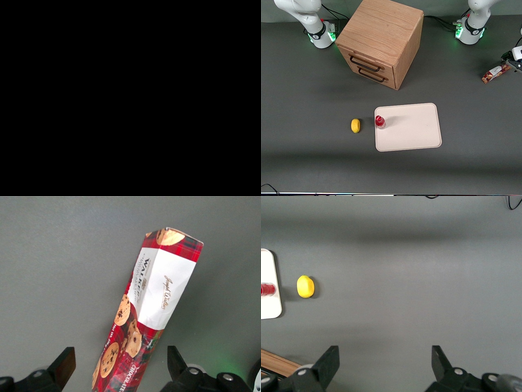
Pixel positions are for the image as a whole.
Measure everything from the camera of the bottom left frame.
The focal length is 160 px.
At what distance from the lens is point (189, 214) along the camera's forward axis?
0.212 meters

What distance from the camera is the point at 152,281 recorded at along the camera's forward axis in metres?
0.146

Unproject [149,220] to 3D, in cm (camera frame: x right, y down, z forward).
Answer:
(2.4, -10.0, 21.0)

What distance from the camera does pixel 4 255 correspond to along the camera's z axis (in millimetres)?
205

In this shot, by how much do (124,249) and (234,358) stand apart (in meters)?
0.269

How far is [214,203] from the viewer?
211 mm

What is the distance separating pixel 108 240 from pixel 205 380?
0.187m

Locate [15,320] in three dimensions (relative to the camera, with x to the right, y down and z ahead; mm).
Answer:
(-169, 35, 229)

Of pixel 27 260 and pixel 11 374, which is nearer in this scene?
pixel 27 260

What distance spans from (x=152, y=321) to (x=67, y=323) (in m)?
0.147

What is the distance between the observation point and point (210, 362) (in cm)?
27.9

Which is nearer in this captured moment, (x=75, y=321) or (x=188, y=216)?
(x=188, y=216)

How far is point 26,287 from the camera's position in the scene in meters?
0.218

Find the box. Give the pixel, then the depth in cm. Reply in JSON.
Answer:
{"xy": [139, 330], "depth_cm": 15.4}

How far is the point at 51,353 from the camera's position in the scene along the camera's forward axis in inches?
9.75

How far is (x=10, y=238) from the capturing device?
20.1 cm

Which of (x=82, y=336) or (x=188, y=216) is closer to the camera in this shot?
(x=188, y=216)

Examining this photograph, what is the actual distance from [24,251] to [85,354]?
0.569ft
